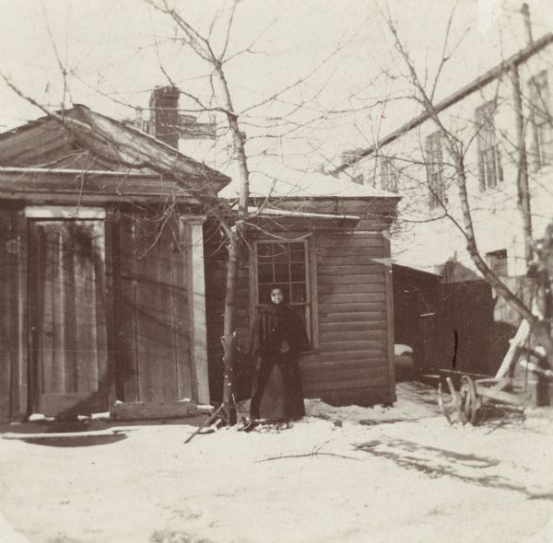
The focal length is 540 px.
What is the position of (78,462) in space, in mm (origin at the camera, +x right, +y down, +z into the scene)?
(-2110, 2041, 5746)

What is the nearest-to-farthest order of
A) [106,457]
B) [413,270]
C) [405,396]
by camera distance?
[106,457] < [405,396] < [413,270]

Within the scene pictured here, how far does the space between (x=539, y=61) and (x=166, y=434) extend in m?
6.70

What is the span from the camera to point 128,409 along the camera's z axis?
23.8 ft

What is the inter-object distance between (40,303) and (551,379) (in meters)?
7.01

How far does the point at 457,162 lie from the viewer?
22.7 feet

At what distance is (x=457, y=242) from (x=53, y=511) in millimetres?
12895

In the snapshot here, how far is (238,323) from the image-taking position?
9.48 m

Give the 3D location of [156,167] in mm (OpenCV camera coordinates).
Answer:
(-1553, -1351, 6953)

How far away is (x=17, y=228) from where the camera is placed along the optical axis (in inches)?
281

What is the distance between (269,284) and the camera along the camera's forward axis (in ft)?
31.9

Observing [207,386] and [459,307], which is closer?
[207,386]

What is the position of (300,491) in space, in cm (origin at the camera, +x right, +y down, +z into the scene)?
(23, 206, 504)

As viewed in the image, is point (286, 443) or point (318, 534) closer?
point (318, 534)

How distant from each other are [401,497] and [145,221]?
190 inches

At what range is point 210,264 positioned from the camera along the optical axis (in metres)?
9.28

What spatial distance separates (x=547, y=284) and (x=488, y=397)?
65.8 inches

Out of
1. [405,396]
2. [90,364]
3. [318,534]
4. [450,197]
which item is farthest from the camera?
[450,197]

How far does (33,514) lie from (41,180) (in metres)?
4.25

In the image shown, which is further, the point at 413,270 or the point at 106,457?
the point at 413,270

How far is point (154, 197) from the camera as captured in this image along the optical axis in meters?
7.33

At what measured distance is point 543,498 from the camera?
4.81 meters

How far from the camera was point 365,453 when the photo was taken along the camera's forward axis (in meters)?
6.24
